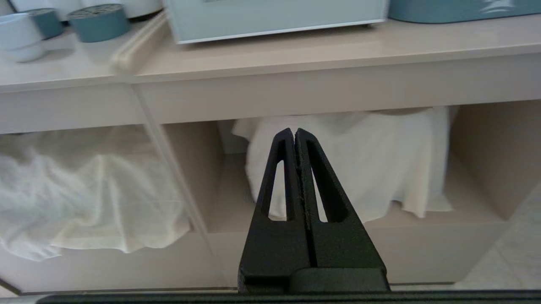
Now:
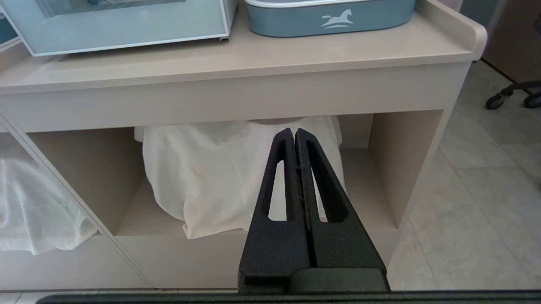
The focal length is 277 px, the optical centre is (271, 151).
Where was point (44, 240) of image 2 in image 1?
[136, 238]
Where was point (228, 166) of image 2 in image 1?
[338, 159]
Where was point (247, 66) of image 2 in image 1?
[428, 50]
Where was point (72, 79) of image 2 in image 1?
[236, 64]
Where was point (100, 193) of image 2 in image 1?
[199, 189]
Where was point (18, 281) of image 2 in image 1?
[90, 281]
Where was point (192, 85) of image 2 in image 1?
[365, 70]
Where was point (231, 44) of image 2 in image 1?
[380, 30]
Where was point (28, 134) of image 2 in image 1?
[161, 125]
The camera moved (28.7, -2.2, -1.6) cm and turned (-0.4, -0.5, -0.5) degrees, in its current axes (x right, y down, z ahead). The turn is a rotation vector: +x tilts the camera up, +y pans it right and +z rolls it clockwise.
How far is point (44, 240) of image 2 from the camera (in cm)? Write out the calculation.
Match in image 1: (136, 238)
Lens distortion: small
Corrected for the turn = (136, 238) rotated by (0.4, 0.5, 0.5) degrees = (139, 234)
Parallax in x = 139 - 44 = 95 px
Pixels from centre = 139 - 271 = -132 px
Depth = (focal length * move right - pixels from centre * move ahead) / parallax = (277 * 28.7 - (-132) * (-1.6)) / 95 = (7949.9 - 211.2) / 95 = 7738.7 / 95 = 81.5 cm
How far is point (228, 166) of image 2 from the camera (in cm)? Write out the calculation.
Match in image 1: (338, 159)
Lens distortion: small
Corrected for the turn = (338, 159) rotated by (0.4, 0.5, 0.5) degrees = (340, 158)
Parallax in x = 340 - 228 = 112 px
Pixels from centre = 340 - 271 = 69 px
Depth = (focal length * move right - pixels from centre * move ahead) / parallax = (277 * 28.7 - 69 * (-1.6)) / 112 = (7949.9 - (-110.4)) / 112 = 8060.3 / 112 = 72.0 cm
